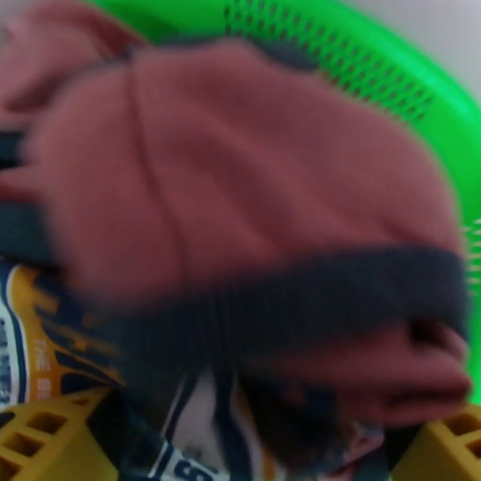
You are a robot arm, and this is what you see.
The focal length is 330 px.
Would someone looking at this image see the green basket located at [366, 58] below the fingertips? no
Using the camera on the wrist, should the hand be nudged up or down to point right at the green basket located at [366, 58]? up
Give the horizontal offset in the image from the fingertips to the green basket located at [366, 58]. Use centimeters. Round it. right 6 centimetres
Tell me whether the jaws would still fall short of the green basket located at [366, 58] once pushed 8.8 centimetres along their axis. yes
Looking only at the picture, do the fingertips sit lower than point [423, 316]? yes
